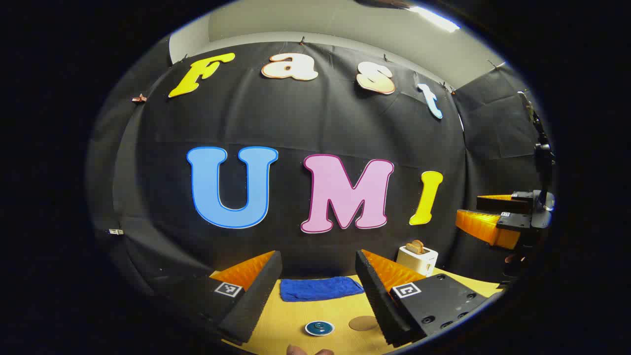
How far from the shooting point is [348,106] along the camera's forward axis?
22.64 inches

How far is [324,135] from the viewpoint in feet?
1.788

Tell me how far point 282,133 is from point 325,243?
49.5 cm

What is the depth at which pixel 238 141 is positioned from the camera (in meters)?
0.478

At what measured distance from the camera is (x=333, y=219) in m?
0.571

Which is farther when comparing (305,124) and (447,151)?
(447,151)

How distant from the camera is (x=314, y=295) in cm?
47.6

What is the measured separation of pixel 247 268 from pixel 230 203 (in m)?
0.441

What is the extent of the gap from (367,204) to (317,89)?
56.4cm

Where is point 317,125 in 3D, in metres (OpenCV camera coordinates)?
(0.007, -0.232, 0.542)

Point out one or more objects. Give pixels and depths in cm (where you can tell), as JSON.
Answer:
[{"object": "blue cloth", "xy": [320, 288], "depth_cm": 52.5}, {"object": "yellow table", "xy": [340, 308]}, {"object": "brown coaster", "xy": [363, 322]}, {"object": "white toaster", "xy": [417, 259], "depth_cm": 48.8}]

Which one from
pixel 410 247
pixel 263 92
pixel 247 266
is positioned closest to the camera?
pixel 247 266

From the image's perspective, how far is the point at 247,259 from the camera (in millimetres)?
541

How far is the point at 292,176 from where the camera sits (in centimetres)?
52.9

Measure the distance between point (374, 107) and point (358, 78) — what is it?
0.204 m

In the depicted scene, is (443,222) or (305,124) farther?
(443,222)

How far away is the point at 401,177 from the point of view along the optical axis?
1.959 feet

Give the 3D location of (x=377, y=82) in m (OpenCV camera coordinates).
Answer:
(0.311, -0.566, 0.598)
